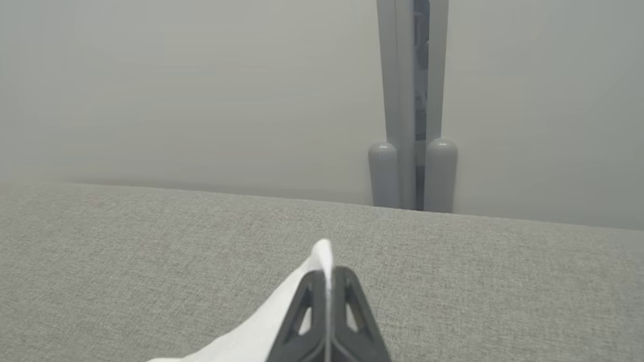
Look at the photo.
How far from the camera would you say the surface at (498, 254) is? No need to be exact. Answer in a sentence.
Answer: The range from the camera to the surface at (498, 254) is 21 cm.
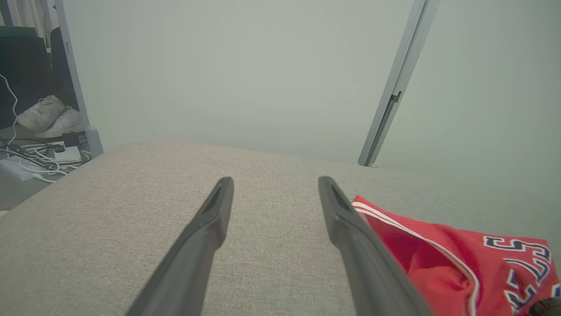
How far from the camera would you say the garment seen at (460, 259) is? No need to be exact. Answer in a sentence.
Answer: The range from the camera to the garment seen at (460, 259) is 18 cm.
